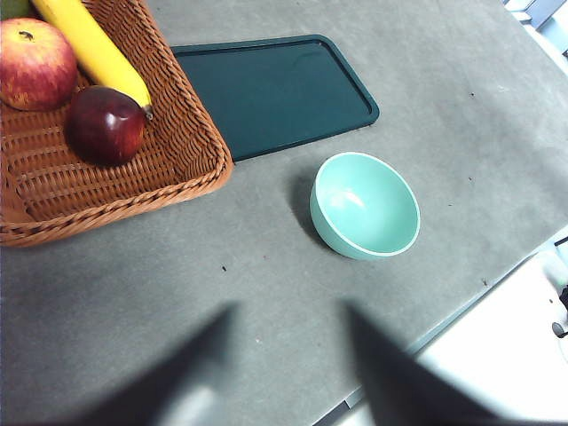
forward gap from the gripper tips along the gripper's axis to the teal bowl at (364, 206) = 336 mm
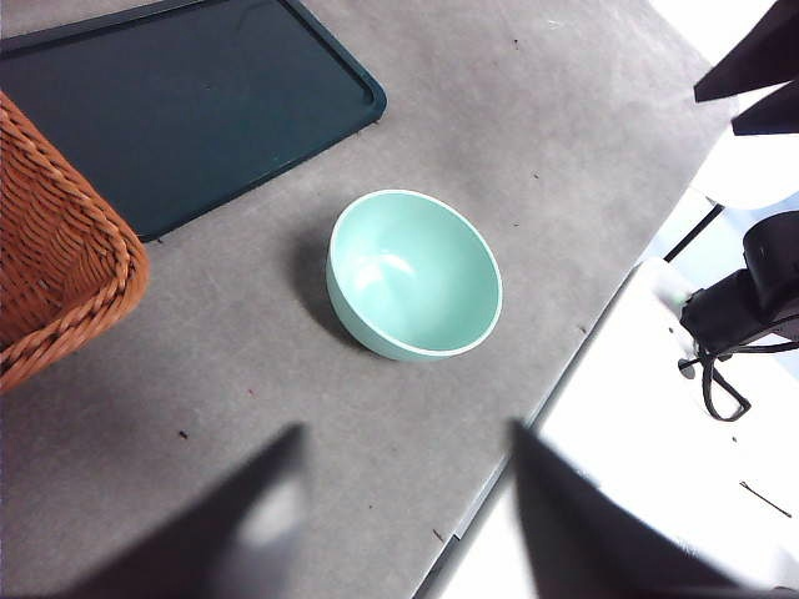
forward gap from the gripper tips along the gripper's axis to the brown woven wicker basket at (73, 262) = 171 mm
